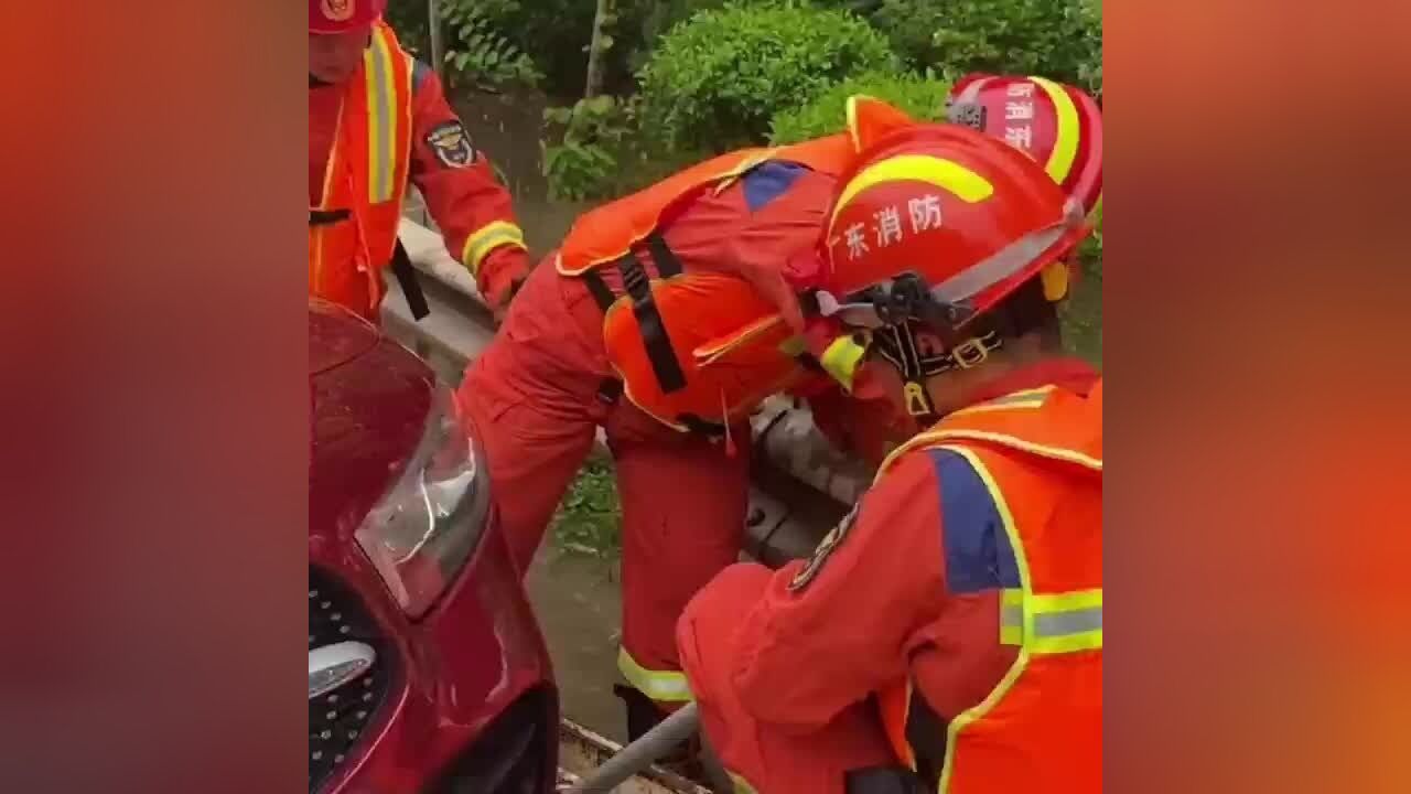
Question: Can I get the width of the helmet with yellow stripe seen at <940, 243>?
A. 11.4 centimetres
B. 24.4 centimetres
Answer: B

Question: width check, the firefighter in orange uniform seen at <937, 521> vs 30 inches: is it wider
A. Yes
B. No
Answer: B

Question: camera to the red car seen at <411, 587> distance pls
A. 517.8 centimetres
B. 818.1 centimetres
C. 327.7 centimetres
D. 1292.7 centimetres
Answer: C

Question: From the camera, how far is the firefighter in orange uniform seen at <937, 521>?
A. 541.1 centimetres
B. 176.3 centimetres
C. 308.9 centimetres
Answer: C

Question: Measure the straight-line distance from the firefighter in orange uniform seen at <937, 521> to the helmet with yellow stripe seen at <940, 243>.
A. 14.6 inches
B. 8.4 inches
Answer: A

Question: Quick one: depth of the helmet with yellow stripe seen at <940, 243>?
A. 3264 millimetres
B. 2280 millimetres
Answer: A

